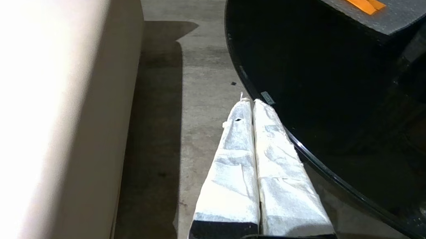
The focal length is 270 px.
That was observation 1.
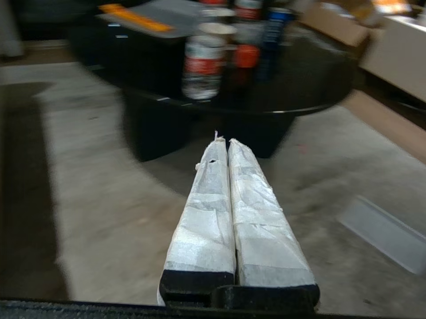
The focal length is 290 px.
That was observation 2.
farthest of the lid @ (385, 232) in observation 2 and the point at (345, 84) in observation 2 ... lid @ (385, 232) in observation 2
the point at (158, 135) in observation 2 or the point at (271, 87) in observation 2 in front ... point at (271, 87) in observation 2
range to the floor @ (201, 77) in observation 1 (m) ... 1.007
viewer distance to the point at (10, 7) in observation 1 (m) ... 0.501
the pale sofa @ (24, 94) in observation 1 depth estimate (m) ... 0.396
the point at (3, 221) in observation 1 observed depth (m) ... 0.301
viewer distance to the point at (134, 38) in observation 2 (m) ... 0.873
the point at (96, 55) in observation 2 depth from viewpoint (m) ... 0.738
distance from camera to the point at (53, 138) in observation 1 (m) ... 0.363
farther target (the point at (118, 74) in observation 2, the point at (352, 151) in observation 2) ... point at (352, 151) in observation 2
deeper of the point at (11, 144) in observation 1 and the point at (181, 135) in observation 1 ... point at (181, 135) in observation 1
